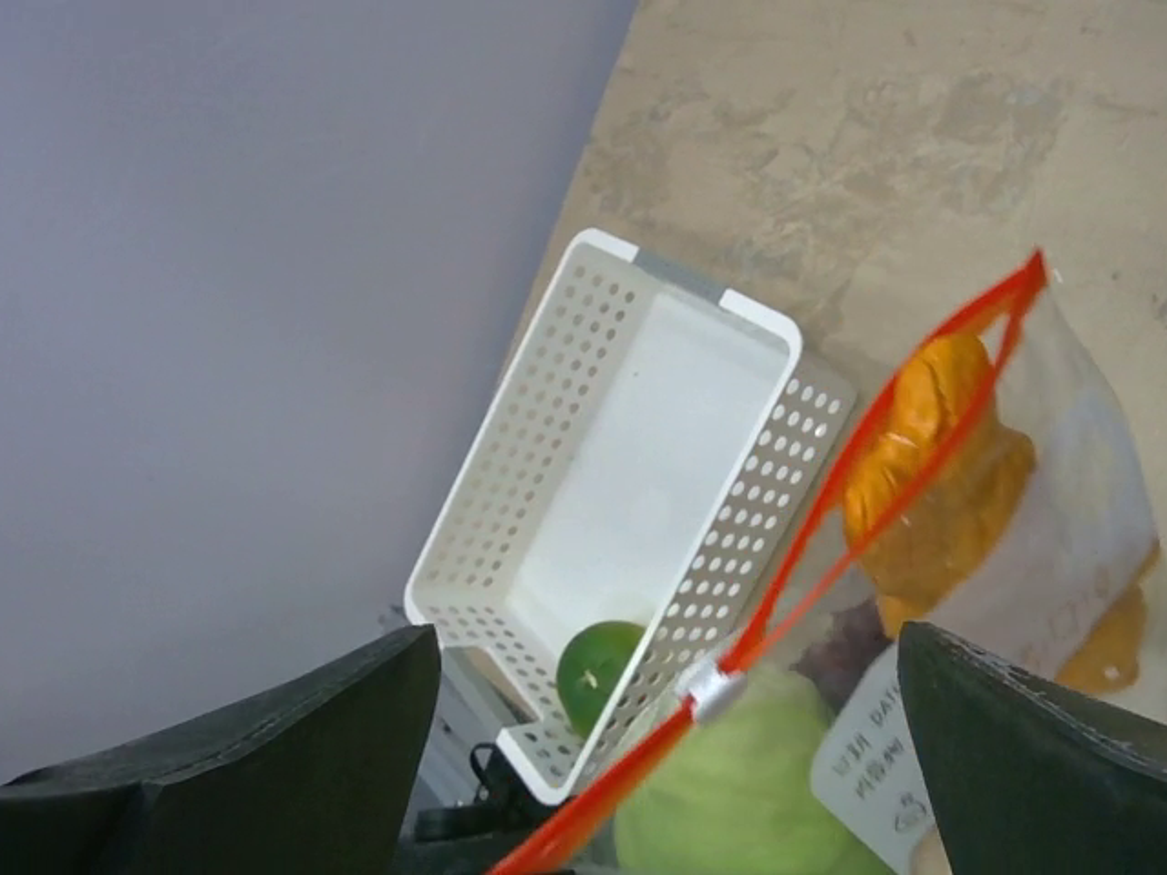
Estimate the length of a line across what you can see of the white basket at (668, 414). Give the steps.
Actual span: about 29.7 cm
Opposite edges: (499, 748), (728, 289)
Apparent span = sqrt((728 - 499)^2 + (748 - 289)^2) = 513 px
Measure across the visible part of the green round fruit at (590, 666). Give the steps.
Actual span: about 6.2 cm
Opposite edges: (565, 712), (614, 623)
Apparent span = sqrt((614 - 565)^2 + (712 - 623)^2) = 102 px
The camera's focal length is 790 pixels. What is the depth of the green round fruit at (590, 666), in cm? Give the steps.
Depth = focal length * actual span / apparent span = 790 * 6.2 / 102 = 48.0 cm
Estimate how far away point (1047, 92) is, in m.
0.425
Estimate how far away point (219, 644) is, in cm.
62.1
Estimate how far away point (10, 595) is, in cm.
51.7
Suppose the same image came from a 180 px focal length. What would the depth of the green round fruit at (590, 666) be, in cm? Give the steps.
Depth = focal length * actual span / apparent span = 180 * 6.2 / 102 = 10.9 cm
